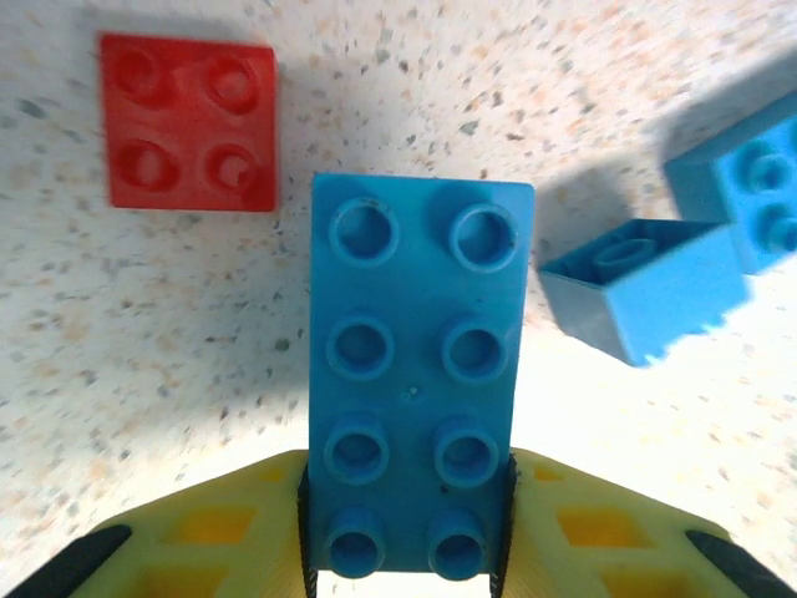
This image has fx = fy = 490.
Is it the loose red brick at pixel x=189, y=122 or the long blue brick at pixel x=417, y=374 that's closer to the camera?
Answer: long blue brick
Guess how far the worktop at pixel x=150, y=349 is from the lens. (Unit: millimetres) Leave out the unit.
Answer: 116
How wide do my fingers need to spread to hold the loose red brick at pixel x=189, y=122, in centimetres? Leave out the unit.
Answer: 3.2
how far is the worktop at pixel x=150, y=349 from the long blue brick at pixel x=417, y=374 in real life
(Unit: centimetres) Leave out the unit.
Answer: 7.7
